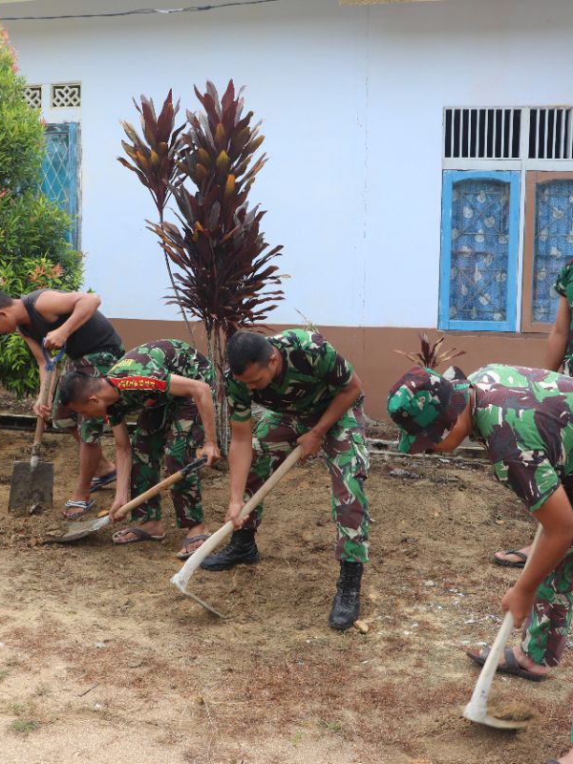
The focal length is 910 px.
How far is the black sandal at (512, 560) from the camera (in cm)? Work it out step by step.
Edge pixels: (492, 557), (527, 559)
True size ~ 18.2 cm
Size in pixels = sqrt((527 - 492)**2 + (559 - 557)**2) = 35 px
Distance = focal length * true size / size in pixels = 910 * 18.2 / 35 = 473.2 cm
